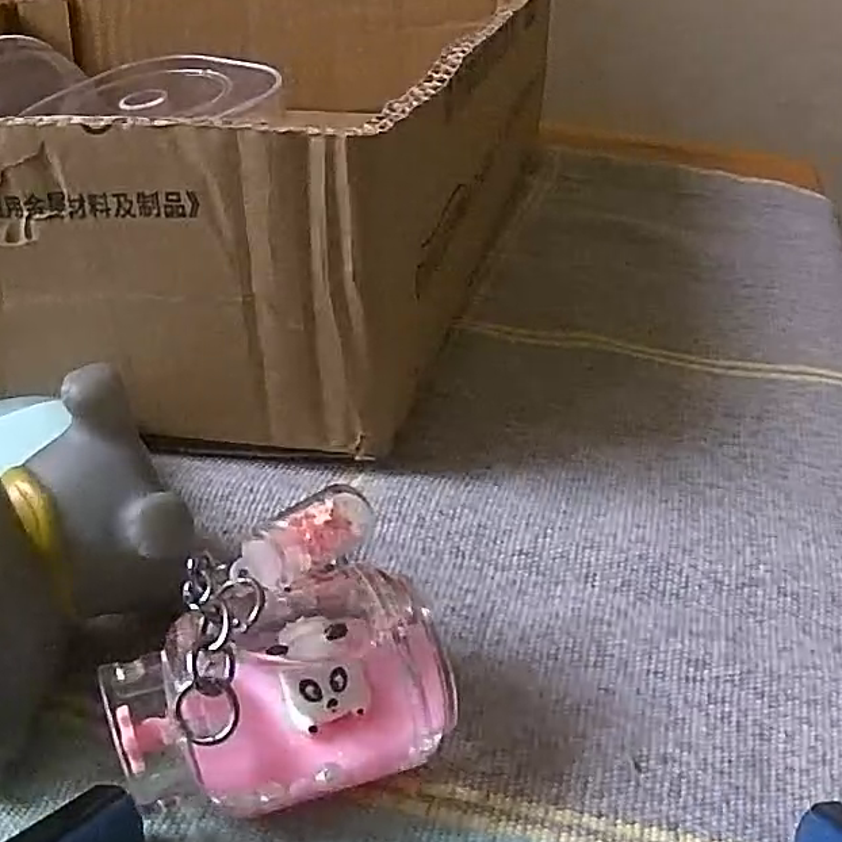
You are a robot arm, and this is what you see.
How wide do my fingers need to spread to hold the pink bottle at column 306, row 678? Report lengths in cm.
5.0 centimetres.
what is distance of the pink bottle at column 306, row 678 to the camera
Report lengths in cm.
14.2 centimetres.
